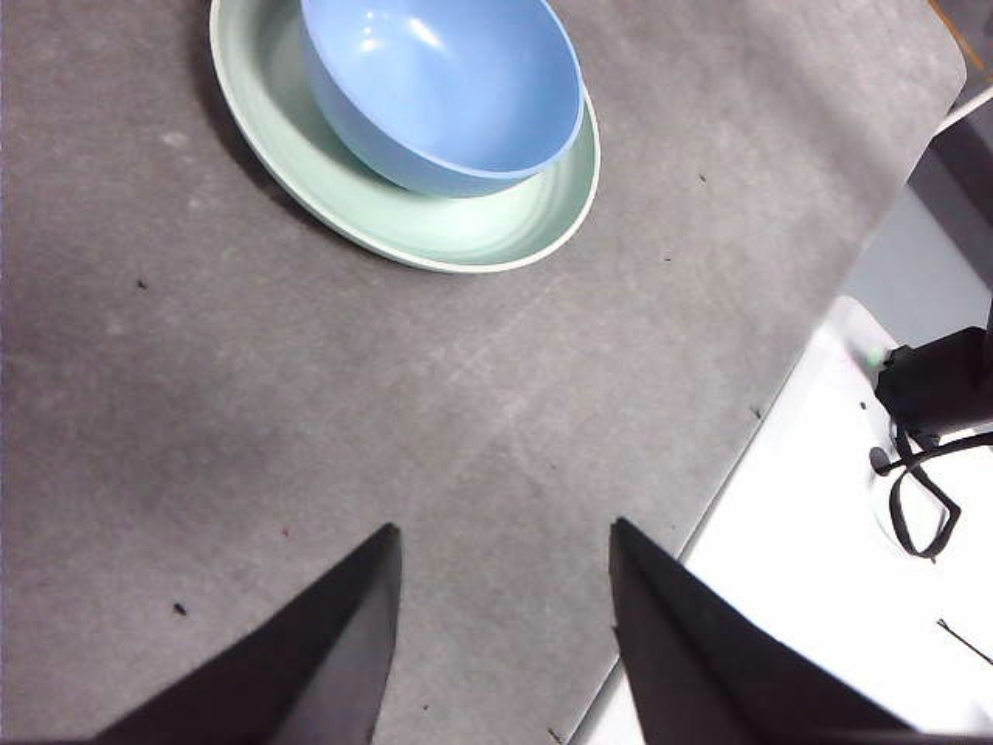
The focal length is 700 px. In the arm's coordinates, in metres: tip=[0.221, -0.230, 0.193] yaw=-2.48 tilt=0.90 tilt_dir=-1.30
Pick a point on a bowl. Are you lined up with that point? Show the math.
Bowl: at (453, 97)
Spot straight below the gripper: (313, 636)
Offset right in the image ≈ 0.040 m
Offset up in the image ≈ 0.273 m
Image right, in the arm's axes = (cos(yaw), sin(yaw)) = (cos(-2.48), sin(-2.48)) = (-0.789, -0.614)
Image up, in the arm's axes = (-sin(yaw), cos(yaw)) = (0.614, -0.789)
Move = offset right × image right + offset up × image up = 0.040 × (-0.789, -0.614) + 0.273 × (0.614, -0.789) = (0.136, -0.240) m
New position = tip + move = (0.221, -0.230) + (0.136, -0.240) = (0.357, -0.470) m
Distance to move = √(0.136² + (-0.240)²) = 0.276 m
Lined up (within 0.02 m)? 0.276 ≥ 0.02, so no
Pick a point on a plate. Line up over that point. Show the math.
Plate: at (501, 232)
Spot straight below the gripper: (313, 636)
Offset right in the image ≈ 0.072 m
Offset up in the image ≈ 0.199 m
Image right, in the arm's axes = (cos(yaw), sin(yaw)) = (cos(-2.48), sin(-2.48)) = (-0.789, -0.614)
Image up, in the arm's axes = (-sin(yaw), cos(yaw)) = (0.614, -0.789)
Move = offset right × image right + offset up × image up = 0.072 × (-0.789, -0.614) + 0.199 × (0.614, -0.789) = (0.065, -0.201) m
New position = tip + move = (0.221, -0.230) + (0.065, -0.201) = (0.286, -0.431) m
Distance to move = √(0.065² + (-0.201)²) = 0.211 m
Lined up before the move (within 0.02 m)? 0.211 ≥ 0.02, so no
